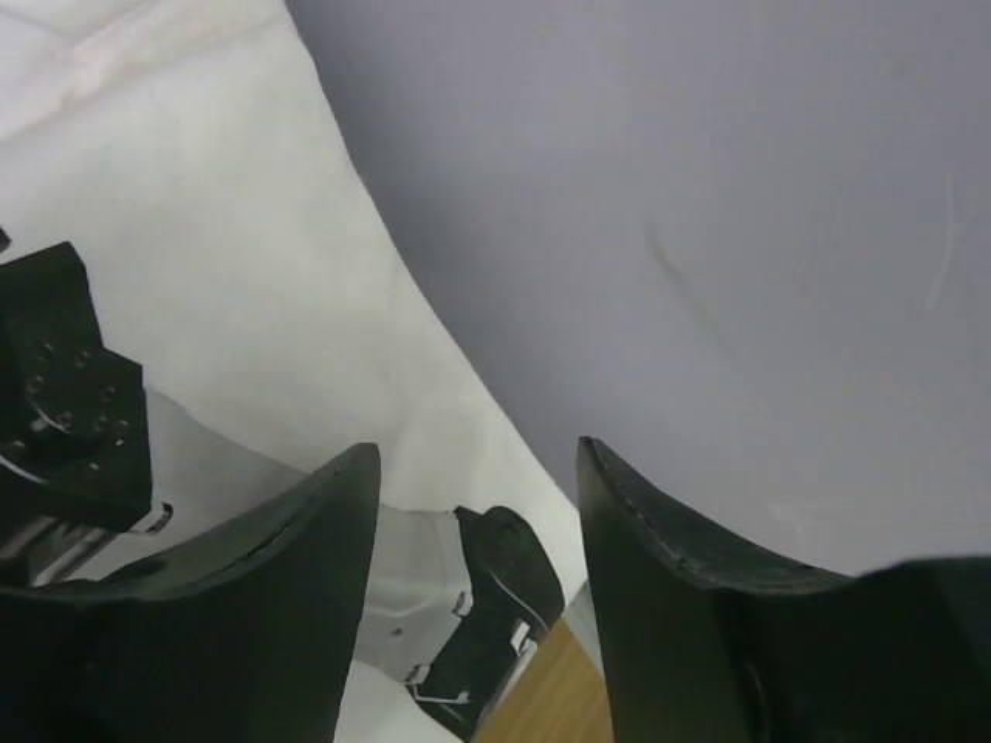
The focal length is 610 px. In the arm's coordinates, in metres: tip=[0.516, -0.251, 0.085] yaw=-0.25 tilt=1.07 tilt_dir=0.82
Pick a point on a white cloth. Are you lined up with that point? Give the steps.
White cloth: pixel (129, 78)
Where the gripper would land if lowered straight down: (404, 444)
Offset right in the image ≈ -0.068 m
Offset up in the image ≈ 0.085 m
Image right, in the arm's axes = (cos(yaw), sin(yaw)) = (cos(-0.25), sin(-0.25)) = (0.969, -0.247)
Image up, in the arm's axes = (-sin(yaw), cos(yaw)) = (0.247, 0.969)
Move = offset right × image right + offset up × image up = -0.068 × (0.969, -0.247) + 0.085 × (0.247, 0.969) = (-0.045, 0.099) m
New position = tip + move = (0.516, -0.251) + (-0.045, 0.099) = (0.471, -0.152) m
Distance to move = √((-0.045)² + 0.099²) = 0.109 m
Lined up (within 0.02 m)? 0.109 ≥ 0.02, so no
